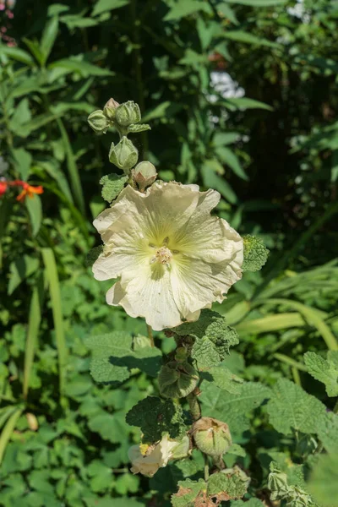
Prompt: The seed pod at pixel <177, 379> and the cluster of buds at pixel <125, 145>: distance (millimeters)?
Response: 152 millimeters

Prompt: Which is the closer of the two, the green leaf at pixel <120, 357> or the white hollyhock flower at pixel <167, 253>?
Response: The white hollyhock flower

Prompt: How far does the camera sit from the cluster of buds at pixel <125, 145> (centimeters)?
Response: 51.0 centimeters

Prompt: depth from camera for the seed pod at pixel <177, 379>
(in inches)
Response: 20.9 inches

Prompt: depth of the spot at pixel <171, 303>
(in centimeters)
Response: 51.9 centimeters

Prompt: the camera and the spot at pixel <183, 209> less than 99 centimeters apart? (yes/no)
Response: Yes

